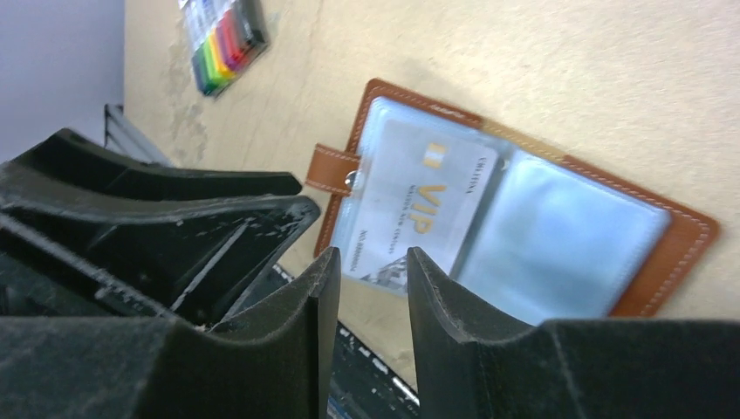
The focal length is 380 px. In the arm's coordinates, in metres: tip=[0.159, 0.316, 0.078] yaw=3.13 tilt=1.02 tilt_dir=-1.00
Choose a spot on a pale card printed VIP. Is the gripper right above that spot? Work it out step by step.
Pale card printed VIP: pixel (419, 209)
Where the gripper would land: (443, 238)
Gap right in the image ≈ -0.008 m
Gap up in the image ≈ 0.015 m
Image right, in the arm's axes = (cos(yaw), sin(yaw)) = (cos(3.13), sin(3.13)) = (-1.000, 0.012)
Image up, in the arm's axes = (-sin(yaw), cos(yaw)) = (-0.012, -1.000)
Move = gap right * image right + gap up * image up = -0.008 * (-1.000, 0.012) + 0.015 * (-0.012, -1.000) = (0.008, -0.015) m
New position = tip + move = (0.159, 0.316) + (0.008, -0.015) = (0.167, 0.301) m
Length of the move = sqrt(0.008^2 + (-0.015)^2) = 0.017 m
Lined up (within 0.02 m)? 0.017 < 0.02, so yes
